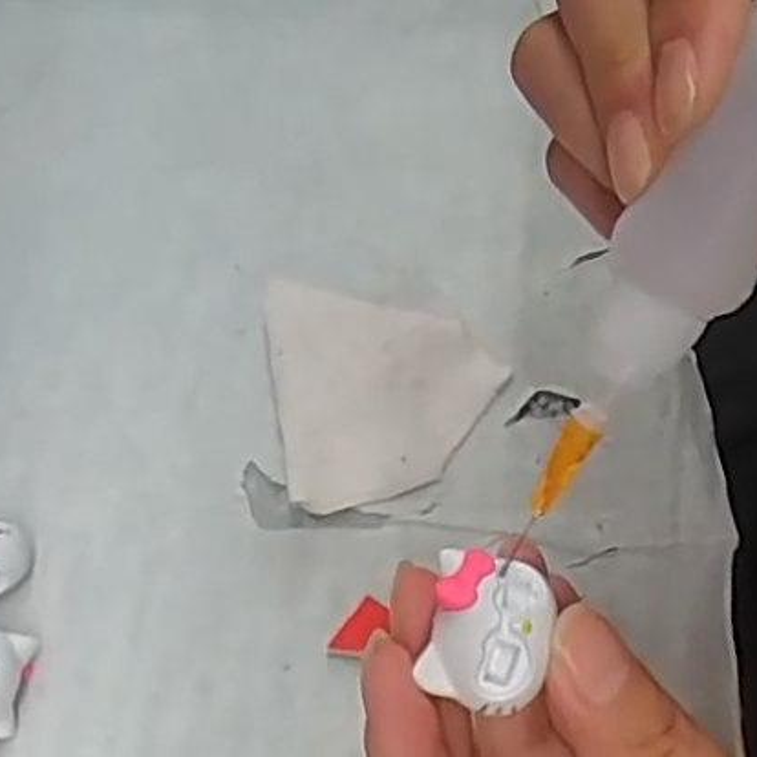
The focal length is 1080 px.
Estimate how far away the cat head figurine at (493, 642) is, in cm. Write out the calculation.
Endpoints: (504, 560), (471, 712)
Physical span ≈ 2.6 cm
Span in pixels = √((504 − 471)² + (712 − 560)²) = 156 px
Depth = focal length × physical span ÷ span in pixels = 1080 × 2.6 ÷ 156 = 18.0 cm
